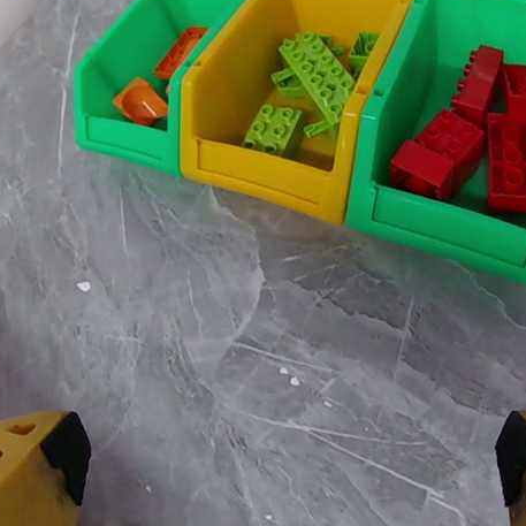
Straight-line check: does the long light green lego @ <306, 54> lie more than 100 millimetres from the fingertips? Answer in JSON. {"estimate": true}
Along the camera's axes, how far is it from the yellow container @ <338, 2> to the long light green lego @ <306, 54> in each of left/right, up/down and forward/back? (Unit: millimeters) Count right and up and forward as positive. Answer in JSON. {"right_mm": -26, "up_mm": -47, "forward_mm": -6}
